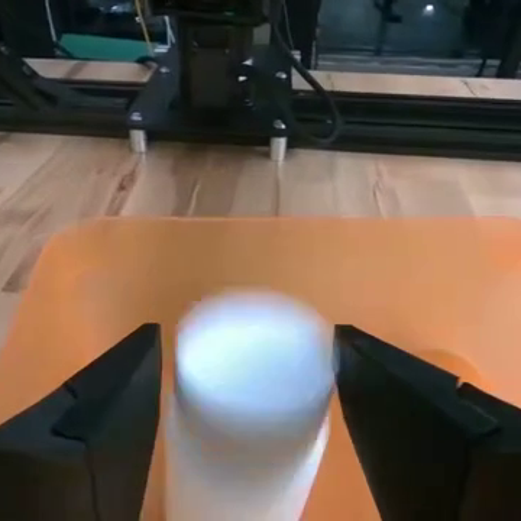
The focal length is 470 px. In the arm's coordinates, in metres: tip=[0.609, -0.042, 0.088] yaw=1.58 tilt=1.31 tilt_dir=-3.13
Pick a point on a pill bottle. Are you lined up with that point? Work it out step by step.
Pill bottle: pixel (248, 379)
Where the gripper would land, going straight down: (254, 340)
Offset right in the image ~ -0.002 m
Offset up in the image ~ -0.013 m
Image right, in the arm's axes = (cos(yaw), sin(yaw)) = (cos(1.58), sin(1.58)) = (-0.009, 1.000)
Image up, in the arm's axes = (-sin(yaw), cos(yaw)) = (-1.000, -0.009)
Move = offset right * image right + offset up * image up = -0.002 * (-0.009, 1.000) + (-0.013) * (-1.000, -0.009) = (0.013, -0.002) m
New position = tip + move = (0.609, -0.042) + (0.013, -0.002) = (0.622, -0.044) m
Distance to move = sqrt(0.013**2 + (-0.002)**2) = 0.013 m
Lined up (within 0.02 m)? 0.013 < 0.02, so yes
